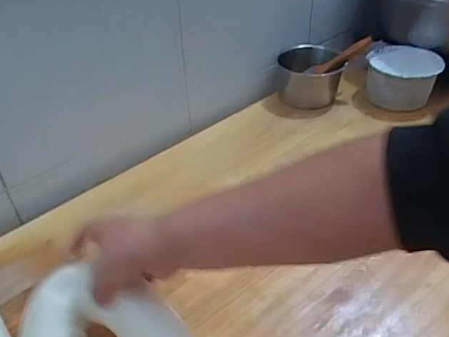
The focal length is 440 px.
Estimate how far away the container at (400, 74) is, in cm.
84.1
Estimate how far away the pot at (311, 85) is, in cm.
86.8
